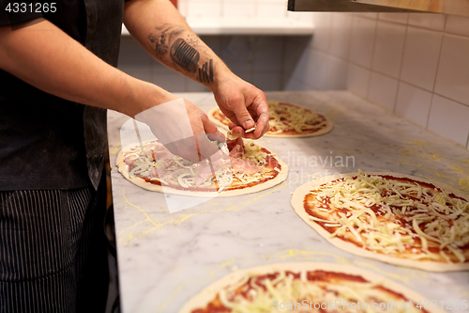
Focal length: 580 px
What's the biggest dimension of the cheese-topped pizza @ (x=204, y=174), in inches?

11.1

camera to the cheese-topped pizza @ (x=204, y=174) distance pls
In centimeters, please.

93.1

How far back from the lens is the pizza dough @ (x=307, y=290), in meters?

0.691

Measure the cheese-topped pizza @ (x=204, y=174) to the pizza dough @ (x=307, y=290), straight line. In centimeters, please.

30.5

